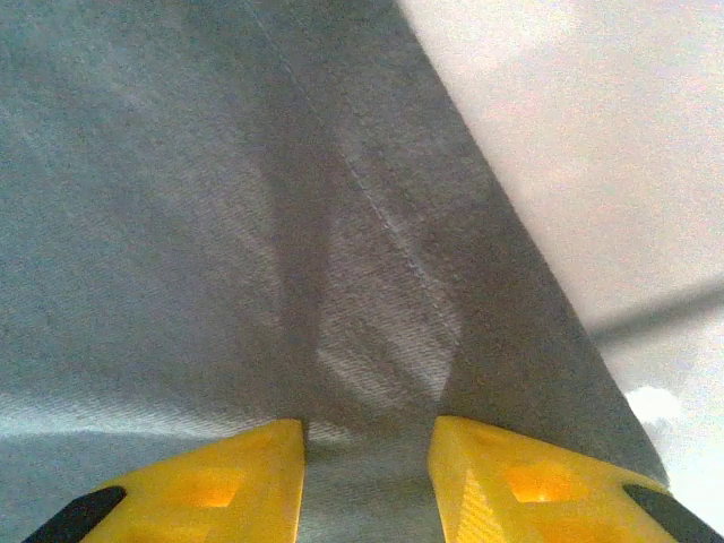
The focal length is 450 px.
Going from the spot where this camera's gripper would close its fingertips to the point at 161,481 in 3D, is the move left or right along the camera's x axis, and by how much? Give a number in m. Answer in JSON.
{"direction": "left", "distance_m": 0.032}

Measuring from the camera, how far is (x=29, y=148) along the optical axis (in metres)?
0.094

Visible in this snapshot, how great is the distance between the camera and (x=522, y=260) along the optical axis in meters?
0.083

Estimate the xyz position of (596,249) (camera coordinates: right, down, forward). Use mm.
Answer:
(43, -5, 81)

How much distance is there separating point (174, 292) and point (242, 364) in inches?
0.84

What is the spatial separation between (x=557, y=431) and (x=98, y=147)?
0.110 metres

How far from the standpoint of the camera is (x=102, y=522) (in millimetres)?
57

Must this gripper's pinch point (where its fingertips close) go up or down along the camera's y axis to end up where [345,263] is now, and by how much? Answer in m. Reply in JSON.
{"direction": "up", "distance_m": 0.037}

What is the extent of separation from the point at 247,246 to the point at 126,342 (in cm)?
3.7

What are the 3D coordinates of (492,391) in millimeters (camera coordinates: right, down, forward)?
(26, 23, 89)

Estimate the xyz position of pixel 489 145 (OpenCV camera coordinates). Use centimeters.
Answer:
(2.3, -2.3, 8.0)

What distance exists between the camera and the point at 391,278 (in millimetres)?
88

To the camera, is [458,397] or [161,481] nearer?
[161,481]

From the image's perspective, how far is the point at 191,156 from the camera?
89 mm

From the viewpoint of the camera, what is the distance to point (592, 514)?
57mm

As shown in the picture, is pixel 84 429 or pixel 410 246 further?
pixel 84 429

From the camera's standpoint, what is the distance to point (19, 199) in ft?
0.317

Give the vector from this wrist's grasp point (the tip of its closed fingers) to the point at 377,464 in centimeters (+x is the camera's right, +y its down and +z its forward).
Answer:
(0.1, 0.6, 0.3)

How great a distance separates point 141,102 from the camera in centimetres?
8.8

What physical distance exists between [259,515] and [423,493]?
47 millimetres

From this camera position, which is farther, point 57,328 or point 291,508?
point 57,328

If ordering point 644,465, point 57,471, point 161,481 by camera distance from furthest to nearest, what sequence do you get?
point 57,471, point 644,465, point 161,481

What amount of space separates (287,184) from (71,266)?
5.3cm

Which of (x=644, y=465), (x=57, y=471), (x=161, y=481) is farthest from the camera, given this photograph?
(x=57, y=471)

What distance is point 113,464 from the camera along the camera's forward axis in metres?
0.107

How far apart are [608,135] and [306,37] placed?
0.185ft

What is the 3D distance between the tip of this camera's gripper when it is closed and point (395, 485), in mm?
13
